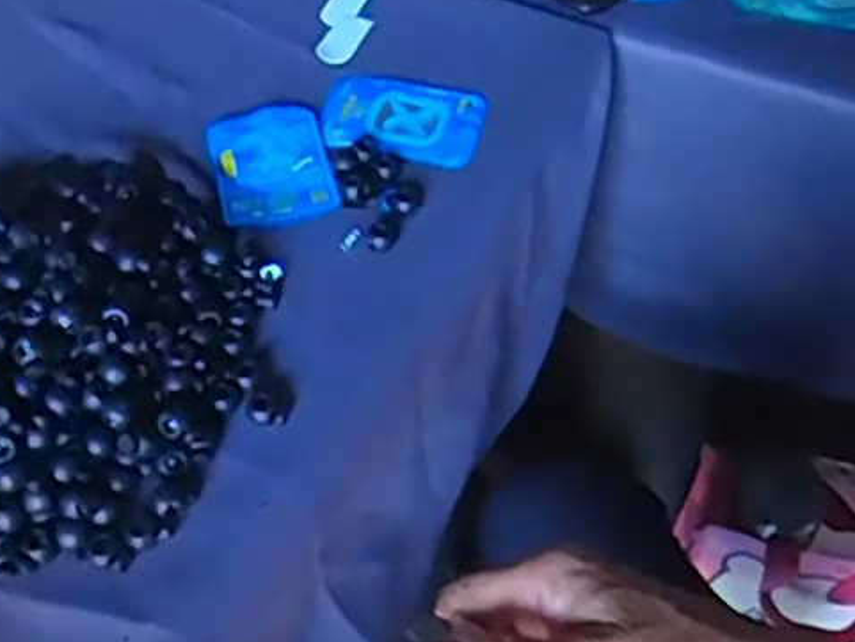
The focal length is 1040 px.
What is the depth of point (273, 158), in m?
0.601
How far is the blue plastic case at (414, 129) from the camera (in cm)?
63.4
